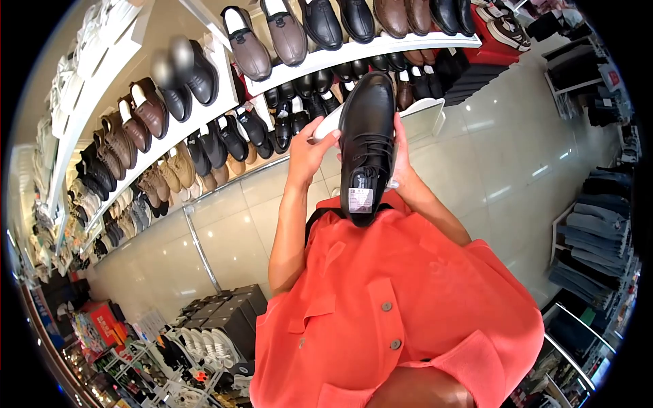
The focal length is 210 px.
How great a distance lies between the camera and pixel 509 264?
127.7 centimetres

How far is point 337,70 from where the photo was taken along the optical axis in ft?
2.873

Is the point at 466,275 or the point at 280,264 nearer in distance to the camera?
the point at 466,275

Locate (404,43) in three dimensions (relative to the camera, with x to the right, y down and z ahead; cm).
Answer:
(25.5, -55.3, 49.5)

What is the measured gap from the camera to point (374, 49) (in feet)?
1.637

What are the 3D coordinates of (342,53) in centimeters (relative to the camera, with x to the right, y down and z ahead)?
(4.5, -47.3, 50.2)

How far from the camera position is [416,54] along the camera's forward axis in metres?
0.817

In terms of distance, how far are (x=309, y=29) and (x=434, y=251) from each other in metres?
0.644

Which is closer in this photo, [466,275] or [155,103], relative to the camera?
[466,275]

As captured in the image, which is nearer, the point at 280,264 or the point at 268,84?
the point at 280,264

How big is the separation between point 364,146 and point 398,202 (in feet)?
0.705

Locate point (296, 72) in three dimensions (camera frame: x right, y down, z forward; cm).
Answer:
(-9.3, -40.5, 51.4)

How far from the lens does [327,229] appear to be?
0.421 metres

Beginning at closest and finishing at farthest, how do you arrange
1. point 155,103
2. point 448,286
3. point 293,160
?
point 448,286
point 293,160
point 155,103

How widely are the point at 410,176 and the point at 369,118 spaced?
13.4 cm

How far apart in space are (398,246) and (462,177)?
1.382 m

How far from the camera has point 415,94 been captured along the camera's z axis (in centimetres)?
99.7

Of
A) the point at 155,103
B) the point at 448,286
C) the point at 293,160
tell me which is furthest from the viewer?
the point at 155,103

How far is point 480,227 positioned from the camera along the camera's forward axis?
124.5 centimetres

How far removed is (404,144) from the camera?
0.344m

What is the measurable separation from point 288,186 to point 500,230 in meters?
1.769

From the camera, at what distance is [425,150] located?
131.2 cm

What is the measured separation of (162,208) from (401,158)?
1.633 meters
